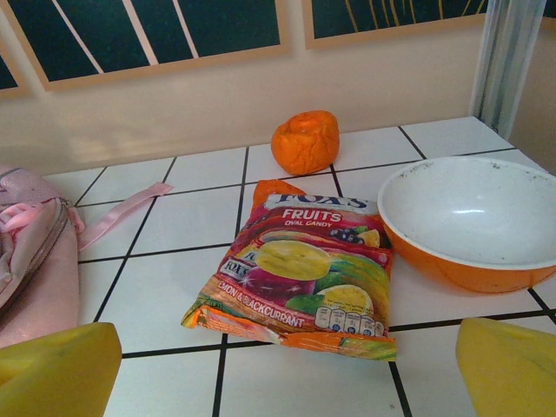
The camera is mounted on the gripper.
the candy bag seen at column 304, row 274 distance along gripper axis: 10.8 centimetres
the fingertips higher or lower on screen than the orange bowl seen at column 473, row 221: lower
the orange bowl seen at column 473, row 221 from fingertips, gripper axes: 13.7 centimetres to the right, 4.2 centimetres down, 14.6 centimetres forward
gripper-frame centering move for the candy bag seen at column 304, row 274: 1.4 centimetres to the right, 5.9 centimetres down
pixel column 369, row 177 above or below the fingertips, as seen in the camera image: above
